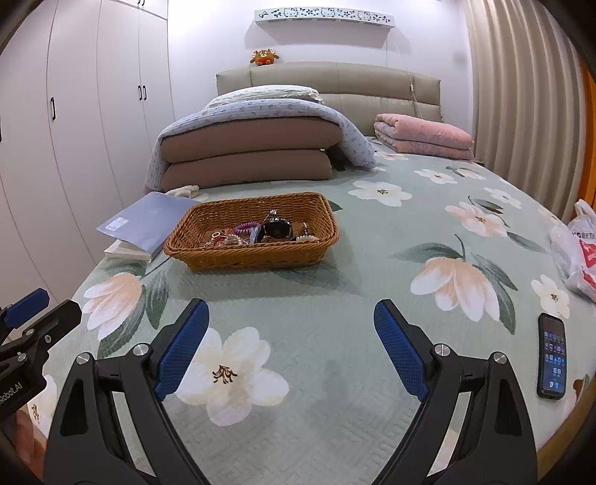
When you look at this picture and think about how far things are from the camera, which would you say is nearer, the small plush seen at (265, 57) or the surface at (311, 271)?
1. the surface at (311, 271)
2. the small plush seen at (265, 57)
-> 1. the surface at (311, 271)
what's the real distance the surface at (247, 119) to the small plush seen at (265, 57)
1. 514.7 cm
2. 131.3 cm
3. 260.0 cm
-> 2. 131.3 cm
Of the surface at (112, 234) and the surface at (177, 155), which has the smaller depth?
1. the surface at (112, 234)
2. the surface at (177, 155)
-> 1. the surface at (112, 234)
